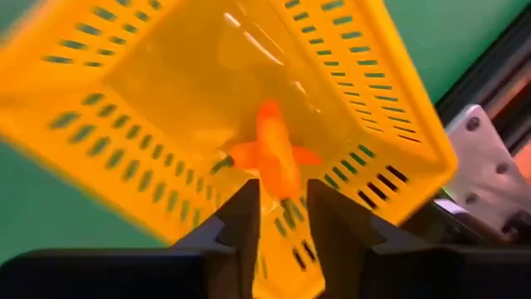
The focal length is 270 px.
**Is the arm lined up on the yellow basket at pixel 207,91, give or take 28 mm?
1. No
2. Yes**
1.

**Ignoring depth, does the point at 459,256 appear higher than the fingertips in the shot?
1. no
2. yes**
1.

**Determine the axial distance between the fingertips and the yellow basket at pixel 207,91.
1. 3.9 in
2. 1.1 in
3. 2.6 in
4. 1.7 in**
4.

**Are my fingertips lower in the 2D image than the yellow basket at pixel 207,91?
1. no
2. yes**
2.

